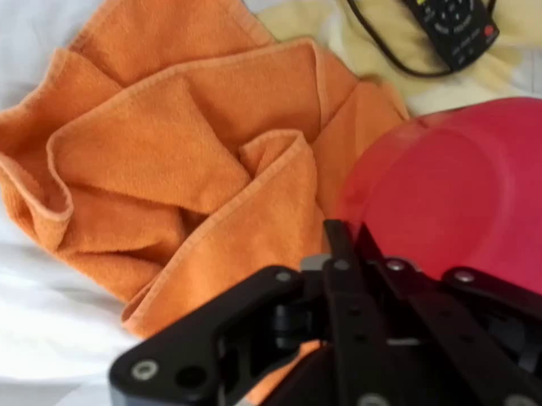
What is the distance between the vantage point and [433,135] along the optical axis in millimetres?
189

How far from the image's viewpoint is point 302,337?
12.5 cm

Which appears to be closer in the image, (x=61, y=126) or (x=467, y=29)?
(x=61, y=126)

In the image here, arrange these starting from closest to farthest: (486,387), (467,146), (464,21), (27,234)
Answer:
(486,387)
(467,146)
(27,234)
(464,21)

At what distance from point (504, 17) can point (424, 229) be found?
0.904 ft

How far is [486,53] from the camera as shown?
384mm

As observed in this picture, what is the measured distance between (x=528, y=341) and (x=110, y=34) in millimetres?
284

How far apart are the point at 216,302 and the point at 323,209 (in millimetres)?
210

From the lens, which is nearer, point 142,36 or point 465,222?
point 465,222

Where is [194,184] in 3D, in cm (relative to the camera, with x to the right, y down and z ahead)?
(-5.7, -1.4, 30.6)

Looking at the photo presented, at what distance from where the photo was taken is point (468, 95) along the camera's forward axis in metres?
0.39

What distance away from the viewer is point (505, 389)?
0.07 meters

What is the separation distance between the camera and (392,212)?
196 mm

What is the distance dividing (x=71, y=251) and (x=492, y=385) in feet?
0.91

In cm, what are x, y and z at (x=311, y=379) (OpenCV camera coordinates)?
(0.8, 3.6, 8.5)

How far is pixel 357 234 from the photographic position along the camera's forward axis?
0.15 metres

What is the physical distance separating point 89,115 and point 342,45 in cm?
20.4

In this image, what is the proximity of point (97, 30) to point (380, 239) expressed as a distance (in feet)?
0.74

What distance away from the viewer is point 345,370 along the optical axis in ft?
0.25

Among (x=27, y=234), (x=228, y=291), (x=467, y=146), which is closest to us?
(x=228, y=291)

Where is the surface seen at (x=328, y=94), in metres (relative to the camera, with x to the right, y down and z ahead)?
(0.048, -0.090, 0.343)

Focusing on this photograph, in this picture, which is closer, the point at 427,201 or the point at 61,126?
the point at 427,201

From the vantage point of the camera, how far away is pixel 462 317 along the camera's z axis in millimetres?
95
